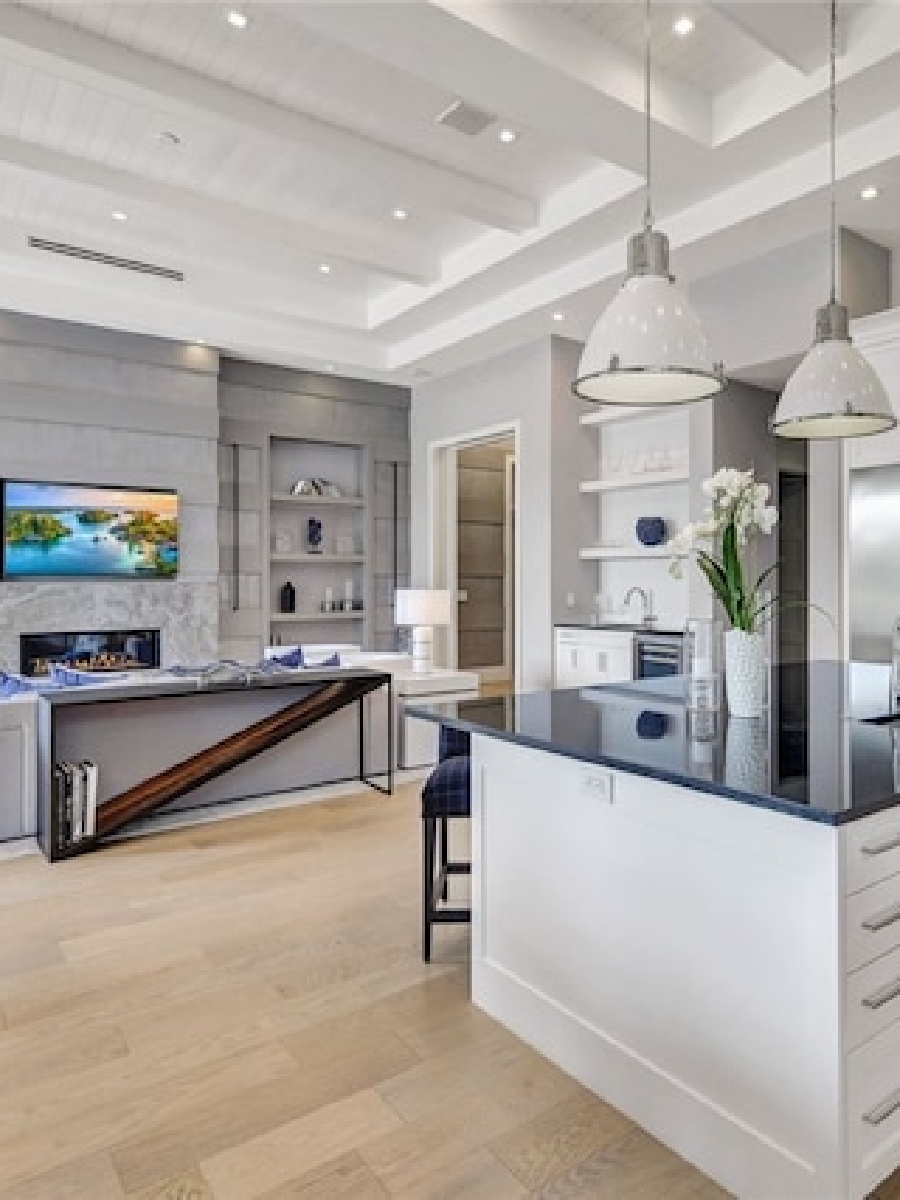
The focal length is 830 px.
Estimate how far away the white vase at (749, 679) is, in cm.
234.8
